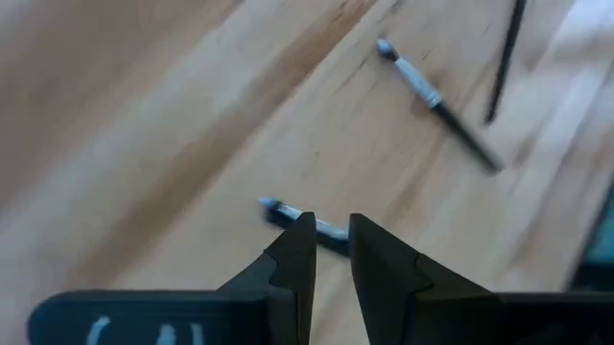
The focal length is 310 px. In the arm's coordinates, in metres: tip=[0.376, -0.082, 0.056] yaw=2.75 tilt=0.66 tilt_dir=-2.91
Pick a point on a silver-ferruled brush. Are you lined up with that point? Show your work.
Silver-ferruled brush: pixel (283, 213)
Spot straight below the gripper: (278, 216)
Offset right in the picture ~ 0.003 m
Offset up in the picture ~ 0.001 m
Picture right, in the arm's axes = (cos(yaw), sin(yaw)) = (cos(2.75), sin(2.75)) = (-0.924, 0.382)
Picture up, in the arm's axes = (-sin(yaw), cos(yaw)) = (-0.382, -0.924)
Move = offset right * picture right + offset up * picture up = 0.003 * (-0.924, 0.382) + 0.001 * (-0.382, -0.924) = (-0.003, 0.000) m
Goal = tip + move = (0.376, -0.082) + (-0.003, 0.000) = (0.373, -0.082) m
Distance to move = sqrt((-0.003)**2 + 0.000**2) = 0.003 m
Lined up (within 0.02 m)? 0.003 < 0.02, so yes
